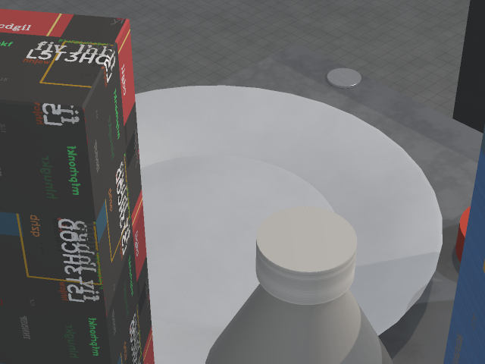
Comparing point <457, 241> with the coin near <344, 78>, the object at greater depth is the coin near <344, 78>.
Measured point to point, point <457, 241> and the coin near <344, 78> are 19 cm apart.
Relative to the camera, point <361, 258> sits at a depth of 58 cm.
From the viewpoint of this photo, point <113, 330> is 38 cm away.
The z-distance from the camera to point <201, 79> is 231 cm.
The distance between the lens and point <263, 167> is 65 cm.
